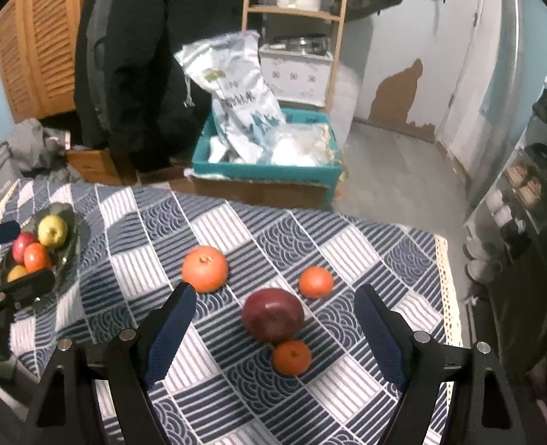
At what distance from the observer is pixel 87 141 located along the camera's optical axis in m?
0.587

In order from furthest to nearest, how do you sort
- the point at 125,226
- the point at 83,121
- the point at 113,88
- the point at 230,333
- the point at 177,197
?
1. the point at 83,121
2. the point at 113,88
3. the point at 177,197
4. the point at 125,226
5. the point at 230,333

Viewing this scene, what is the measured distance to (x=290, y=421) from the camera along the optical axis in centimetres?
20.8

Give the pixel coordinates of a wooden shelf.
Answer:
(297,12)

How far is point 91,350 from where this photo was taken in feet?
0.200

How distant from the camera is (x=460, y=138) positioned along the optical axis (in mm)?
1199

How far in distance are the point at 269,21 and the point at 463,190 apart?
1384 millimetres

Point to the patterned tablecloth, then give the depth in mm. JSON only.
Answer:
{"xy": [246, 401], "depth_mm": 224}

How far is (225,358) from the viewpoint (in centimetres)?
26.3

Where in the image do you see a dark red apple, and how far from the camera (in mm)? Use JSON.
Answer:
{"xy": [273, 314], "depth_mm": 249}

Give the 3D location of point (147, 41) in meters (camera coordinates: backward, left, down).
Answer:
(-0.398, 0.309, -0.443)

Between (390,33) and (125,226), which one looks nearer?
(125,226)

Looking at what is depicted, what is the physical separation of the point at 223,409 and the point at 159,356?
0.726 feet

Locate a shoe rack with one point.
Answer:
(537, 183)

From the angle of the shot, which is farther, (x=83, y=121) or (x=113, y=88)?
(x=83, y=121)

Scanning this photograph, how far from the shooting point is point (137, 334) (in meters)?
0.070

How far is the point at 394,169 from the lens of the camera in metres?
1.168

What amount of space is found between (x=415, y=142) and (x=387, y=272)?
1492mm

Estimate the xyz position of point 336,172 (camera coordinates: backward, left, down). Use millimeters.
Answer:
(-526, -144, -115)

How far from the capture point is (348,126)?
1.070 meters

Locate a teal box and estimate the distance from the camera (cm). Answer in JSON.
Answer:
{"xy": [265, 171], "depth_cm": 52.3}

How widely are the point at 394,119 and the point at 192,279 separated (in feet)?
5.486
